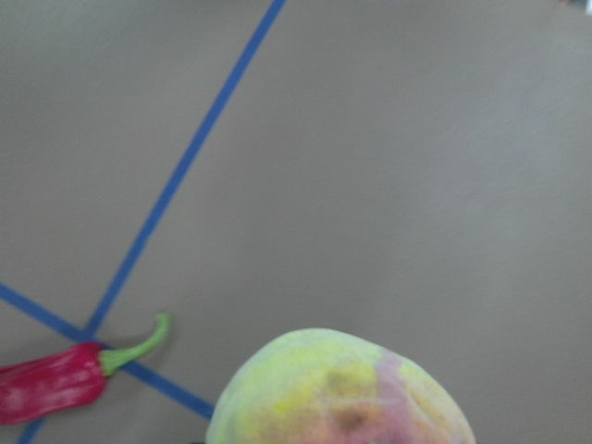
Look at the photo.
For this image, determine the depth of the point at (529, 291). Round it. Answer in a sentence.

It's roughly 12 inches from the lens.

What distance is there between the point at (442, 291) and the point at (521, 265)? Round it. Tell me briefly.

About 2 inches, straight-line.

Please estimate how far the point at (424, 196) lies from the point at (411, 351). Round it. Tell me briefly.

About 4 inches.

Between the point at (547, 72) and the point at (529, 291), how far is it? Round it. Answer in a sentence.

I'd say 7 inches.

